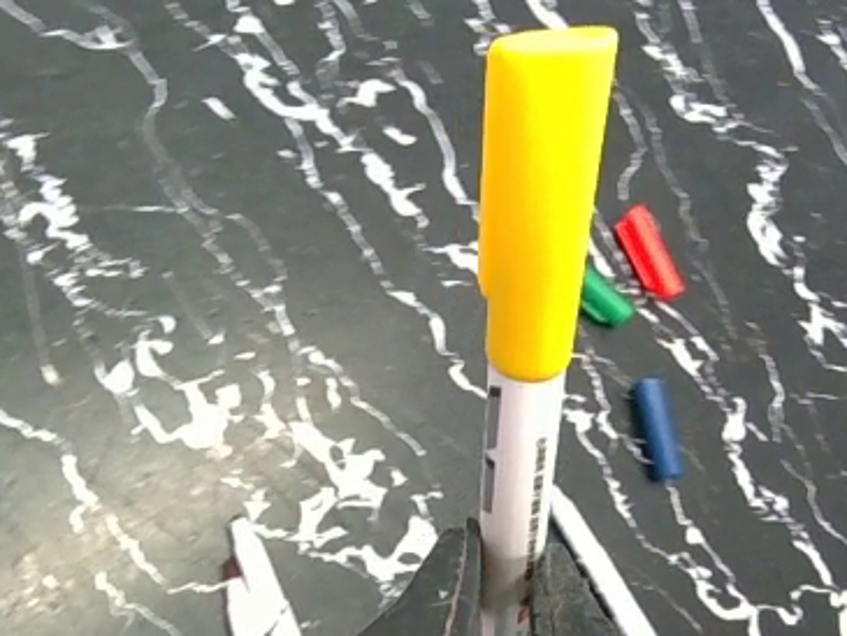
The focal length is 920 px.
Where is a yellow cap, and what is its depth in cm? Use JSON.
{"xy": [546, 75], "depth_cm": 8.7}
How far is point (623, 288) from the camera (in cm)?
39.3
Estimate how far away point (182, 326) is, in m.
0.299
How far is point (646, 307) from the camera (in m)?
0.396
